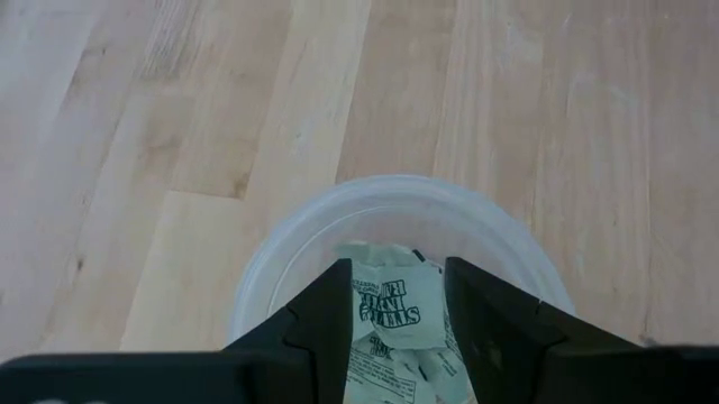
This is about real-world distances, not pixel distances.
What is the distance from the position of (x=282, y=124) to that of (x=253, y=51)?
52mm

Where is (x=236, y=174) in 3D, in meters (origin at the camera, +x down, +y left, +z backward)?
(-0.016, 0.064, -0.184)

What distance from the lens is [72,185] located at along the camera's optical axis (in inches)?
7.85

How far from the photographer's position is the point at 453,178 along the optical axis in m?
0.165

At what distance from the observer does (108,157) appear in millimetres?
201

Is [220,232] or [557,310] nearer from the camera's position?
[557,310]

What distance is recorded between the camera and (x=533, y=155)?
16.2cm

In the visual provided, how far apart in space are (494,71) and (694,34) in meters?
0.089

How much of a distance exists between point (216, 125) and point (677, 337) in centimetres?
22.5

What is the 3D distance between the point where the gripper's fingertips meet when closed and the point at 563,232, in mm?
85

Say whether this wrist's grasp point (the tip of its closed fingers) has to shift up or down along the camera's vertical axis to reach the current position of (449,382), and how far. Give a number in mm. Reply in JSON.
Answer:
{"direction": "down", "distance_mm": 46}

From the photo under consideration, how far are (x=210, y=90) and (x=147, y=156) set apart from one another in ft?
0.163

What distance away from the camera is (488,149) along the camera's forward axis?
0.166m

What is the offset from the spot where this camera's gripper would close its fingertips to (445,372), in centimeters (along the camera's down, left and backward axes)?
(4.2, -2.0, -2.4)

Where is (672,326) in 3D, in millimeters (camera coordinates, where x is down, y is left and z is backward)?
(45, -117, -136)

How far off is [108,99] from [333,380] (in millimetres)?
223

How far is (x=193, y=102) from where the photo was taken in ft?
0.660

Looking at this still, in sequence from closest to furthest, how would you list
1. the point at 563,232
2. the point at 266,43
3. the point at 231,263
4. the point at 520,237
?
the point at 520,237
the point at 563,232
the point at 231,263
the point at 266,43

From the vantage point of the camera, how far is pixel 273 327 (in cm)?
6.5

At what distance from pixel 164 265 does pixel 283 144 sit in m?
0.083

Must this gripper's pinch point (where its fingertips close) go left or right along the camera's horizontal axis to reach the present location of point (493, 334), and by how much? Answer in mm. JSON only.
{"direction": "right", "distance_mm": 17}

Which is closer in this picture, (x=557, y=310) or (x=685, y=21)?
(x=557, y=310)

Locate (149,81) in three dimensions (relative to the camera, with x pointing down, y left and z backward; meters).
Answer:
(-0.073, 0.124, -0.211)

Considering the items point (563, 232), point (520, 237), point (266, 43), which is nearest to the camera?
point (520, 237)

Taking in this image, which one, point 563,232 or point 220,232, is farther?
point 220,232

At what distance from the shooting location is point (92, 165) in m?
0.201

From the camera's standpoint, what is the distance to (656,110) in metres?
0.158
